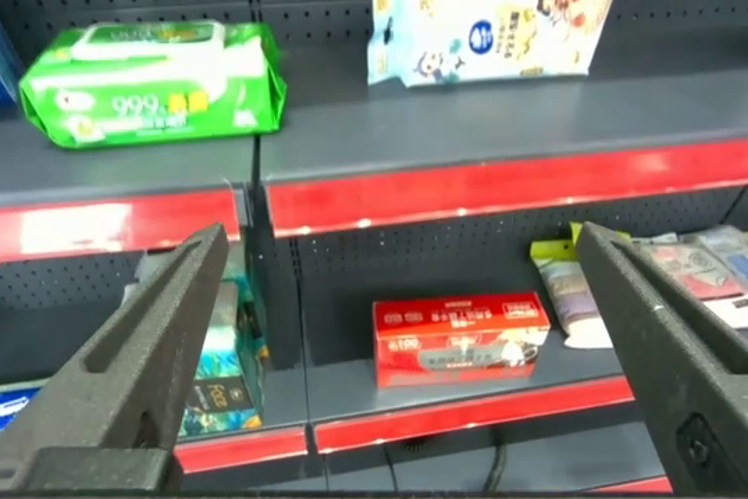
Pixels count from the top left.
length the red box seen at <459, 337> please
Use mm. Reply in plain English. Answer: The estimated length of the red box seen at <459, 337> is 238 mm.
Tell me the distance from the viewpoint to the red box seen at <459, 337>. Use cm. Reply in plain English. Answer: From the lens, the red box seen at <459, 337> is about 61.5 cm away.
